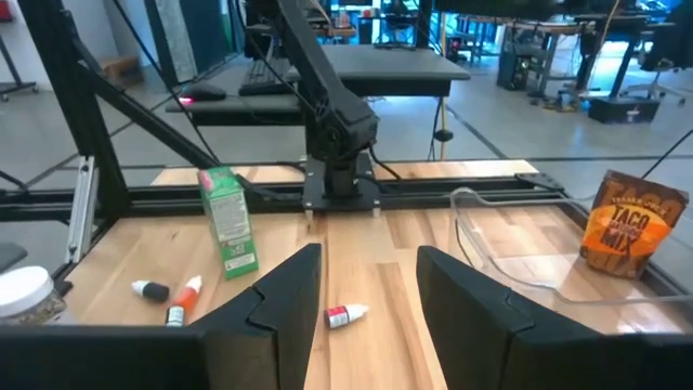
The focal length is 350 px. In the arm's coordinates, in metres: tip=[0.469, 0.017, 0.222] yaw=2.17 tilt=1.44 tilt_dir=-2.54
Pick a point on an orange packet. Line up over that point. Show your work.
Orange packet: at (622, 226)
Where the gripper would land: below the image
Offset right in the image ~ 0.320 m
Offset up in the image ~ 0.261 m
Image right, in the arm's axes = (cos(yaw), sin(yaw)) = (cos(2.17), sin(2.17)) = (-0.564, 0.826)
Image up, in the arm's axes = (-sin(yaw), cos(yaw)) = (-0.826, -0.564)
Move = offset right * image right + offset up * image up = 0.320 * (-0.564, 0.826) + 0.261 * (-0.826, -0.564) = (-0.396, 0.117) m
Target = tip + move = (0.469, 0.017) + (-0.396, 0.117) = (0.073, 0.134) m
Distance to move = sqrt((-0.396)**2 + 0.117**2) = 0.413 m
Already lined up (within 0.02 m)? 0.413 >= 0.02, so no
